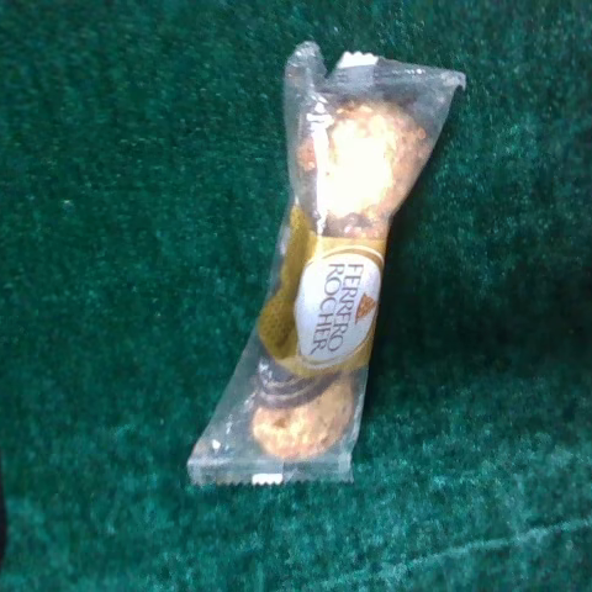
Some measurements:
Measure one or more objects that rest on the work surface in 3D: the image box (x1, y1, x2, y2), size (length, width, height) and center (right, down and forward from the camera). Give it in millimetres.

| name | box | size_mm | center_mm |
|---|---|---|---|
| Ferrero Rocher chocolate pack | [187, 42, 466, 485] | [135, 50, 42] | [6, -2, 225] |

